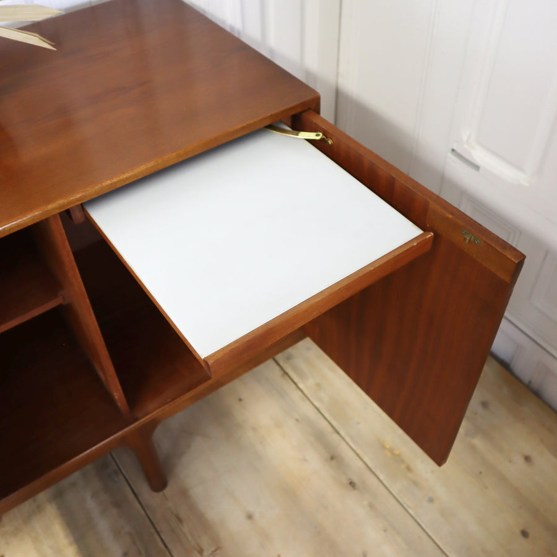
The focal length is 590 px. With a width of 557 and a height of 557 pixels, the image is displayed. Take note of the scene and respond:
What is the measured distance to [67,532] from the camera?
3.37 feet

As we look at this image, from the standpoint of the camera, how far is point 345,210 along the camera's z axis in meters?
0.73

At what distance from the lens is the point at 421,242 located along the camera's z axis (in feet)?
2.29

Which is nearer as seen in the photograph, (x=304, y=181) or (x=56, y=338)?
(x=304, y=181)

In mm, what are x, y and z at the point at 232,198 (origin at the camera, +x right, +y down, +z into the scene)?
(-59, -101, 751)

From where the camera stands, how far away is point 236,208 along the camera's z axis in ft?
2.42

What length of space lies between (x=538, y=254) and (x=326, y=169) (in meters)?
0.45

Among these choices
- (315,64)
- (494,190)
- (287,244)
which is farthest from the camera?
(315,64)

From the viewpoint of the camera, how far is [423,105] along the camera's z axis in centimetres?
107

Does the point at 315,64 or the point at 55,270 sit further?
the point at 315,64

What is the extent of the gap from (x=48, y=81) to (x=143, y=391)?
492mm

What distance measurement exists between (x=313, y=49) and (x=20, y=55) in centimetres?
55

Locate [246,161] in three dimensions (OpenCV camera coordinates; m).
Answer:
(-0.04, -0.16, 0.81)

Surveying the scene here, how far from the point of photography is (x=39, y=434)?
36.2 inches

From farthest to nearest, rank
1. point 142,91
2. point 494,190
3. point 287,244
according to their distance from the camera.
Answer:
point 494,190 > point 142,91 > point 287,244

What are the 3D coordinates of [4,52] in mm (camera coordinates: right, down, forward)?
(-425, -350, 914)

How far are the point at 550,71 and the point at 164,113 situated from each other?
1.78 feet

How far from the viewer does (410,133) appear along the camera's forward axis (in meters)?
1.13

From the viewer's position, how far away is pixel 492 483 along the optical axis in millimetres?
1063

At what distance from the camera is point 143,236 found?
700 mm

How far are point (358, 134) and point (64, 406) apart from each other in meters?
0.80

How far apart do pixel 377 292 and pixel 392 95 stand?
428mm

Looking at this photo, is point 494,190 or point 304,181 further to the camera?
point 494,190
